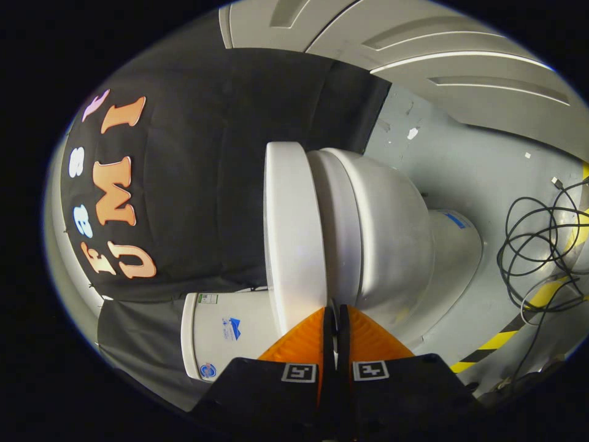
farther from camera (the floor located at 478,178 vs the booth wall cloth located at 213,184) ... the booth wall cloth
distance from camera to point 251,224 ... 50 inches
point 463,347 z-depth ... 9 inches
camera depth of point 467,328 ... 10 inches
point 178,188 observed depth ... 37 inches
